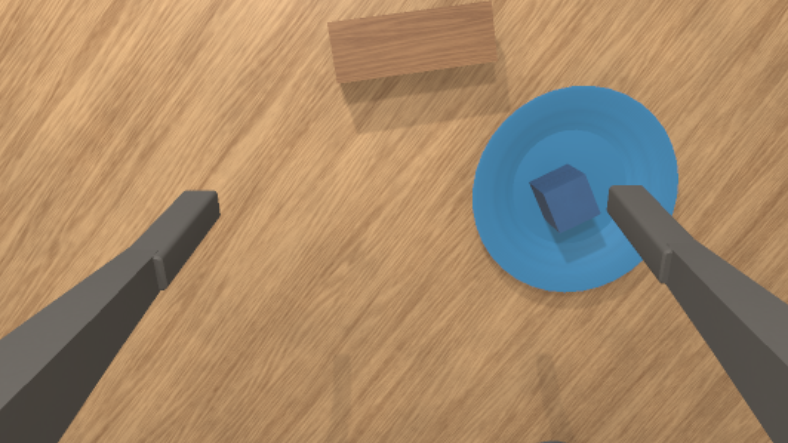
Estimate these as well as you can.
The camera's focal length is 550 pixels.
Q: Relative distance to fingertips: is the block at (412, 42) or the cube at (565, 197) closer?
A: block
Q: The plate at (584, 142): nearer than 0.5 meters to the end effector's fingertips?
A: yes
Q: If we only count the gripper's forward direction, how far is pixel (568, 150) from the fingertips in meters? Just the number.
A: 0.318
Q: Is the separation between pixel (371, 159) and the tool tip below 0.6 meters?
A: yes
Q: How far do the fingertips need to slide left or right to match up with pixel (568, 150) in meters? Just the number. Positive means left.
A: -0.135
